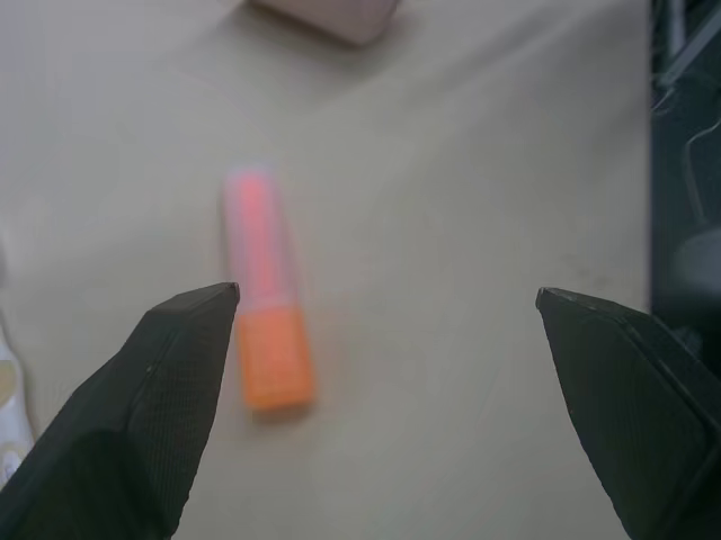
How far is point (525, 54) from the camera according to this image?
0.27m

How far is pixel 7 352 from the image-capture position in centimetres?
18.4

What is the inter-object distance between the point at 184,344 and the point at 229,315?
0.99 inches

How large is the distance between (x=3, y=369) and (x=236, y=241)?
0.11 metres

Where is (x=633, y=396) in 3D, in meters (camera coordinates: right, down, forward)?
(0.042, 0.019, 0.067)

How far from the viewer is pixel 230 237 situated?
0.20 meters

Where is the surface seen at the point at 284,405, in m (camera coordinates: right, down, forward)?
(-0.028, 0.049, 0.163)

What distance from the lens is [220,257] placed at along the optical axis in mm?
200

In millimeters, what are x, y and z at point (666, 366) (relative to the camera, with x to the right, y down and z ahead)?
(45, 14, 64)

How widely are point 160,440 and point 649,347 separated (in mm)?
74

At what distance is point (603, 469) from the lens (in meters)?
0.07

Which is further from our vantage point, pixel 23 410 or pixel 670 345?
pixel 23 410

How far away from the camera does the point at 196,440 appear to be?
7.5cm

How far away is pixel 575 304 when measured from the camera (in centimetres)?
8.3

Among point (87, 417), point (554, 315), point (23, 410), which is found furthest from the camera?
point (23, 410)

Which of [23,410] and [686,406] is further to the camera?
[23,410]

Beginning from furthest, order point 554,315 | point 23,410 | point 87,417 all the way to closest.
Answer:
1. point 23,410
2. point 554,315
3. point 87,417

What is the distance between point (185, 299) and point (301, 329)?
0.324 ft

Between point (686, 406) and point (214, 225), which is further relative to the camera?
point (214, 225)

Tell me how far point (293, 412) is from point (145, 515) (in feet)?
0.33

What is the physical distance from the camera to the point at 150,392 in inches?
2.40

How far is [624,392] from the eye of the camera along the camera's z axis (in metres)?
0.07
